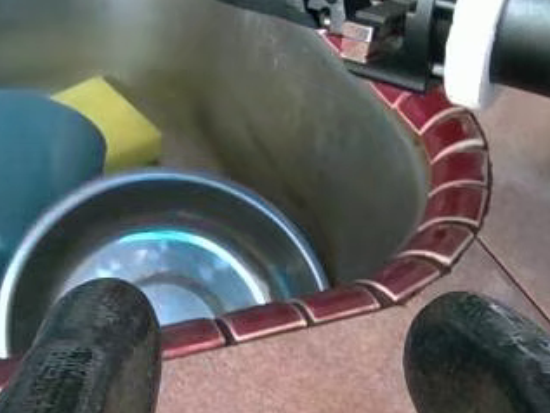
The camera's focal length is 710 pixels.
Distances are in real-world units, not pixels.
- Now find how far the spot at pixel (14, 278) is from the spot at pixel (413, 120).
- approx 17.7 centimetres
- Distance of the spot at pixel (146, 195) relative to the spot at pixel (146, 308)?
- Straight line: 22.1 centimetres.
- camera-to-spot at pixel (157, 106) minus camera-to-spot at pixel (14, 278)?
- 15.9 centimetres more distance.
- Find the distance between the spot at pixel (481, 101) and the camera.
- Roughly 19.9 centimetres from the viewpoint.
